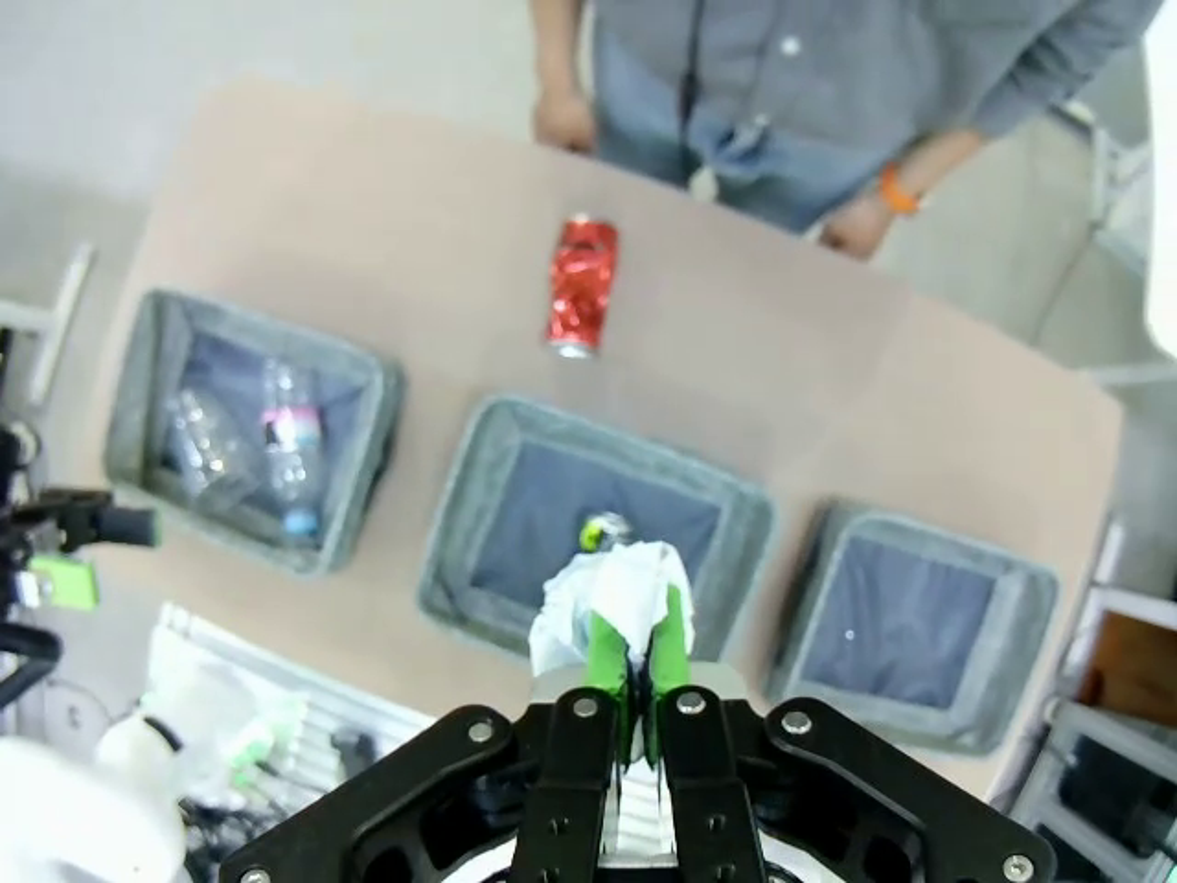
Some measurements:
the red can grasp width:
0.057 m.
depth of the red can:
0.611 m.
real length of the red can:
0.133 m.
